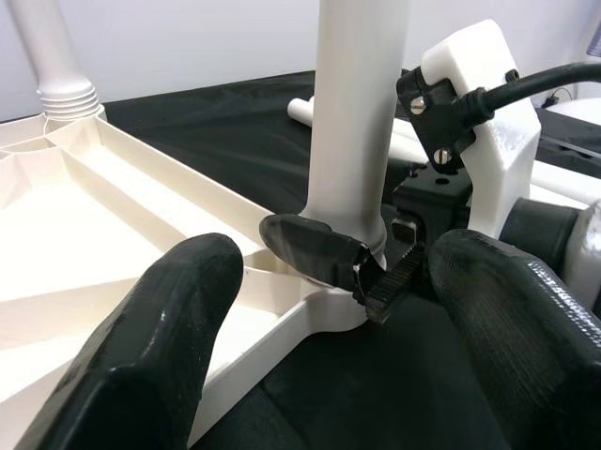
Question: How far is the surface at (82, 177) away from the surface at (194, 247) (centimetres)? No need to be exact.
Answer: 27 cm

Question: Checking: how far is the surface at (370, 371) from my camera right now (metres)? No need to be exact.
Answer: 0.19 m

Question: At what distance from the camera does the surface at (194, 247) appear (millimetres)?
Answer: 86 mm

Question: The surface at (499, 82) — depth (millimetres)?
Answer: 137 mm

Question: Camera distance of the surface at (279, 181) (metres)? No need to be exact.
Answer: 0.34 m

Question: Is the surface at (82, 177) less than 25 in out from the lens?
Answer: Yes

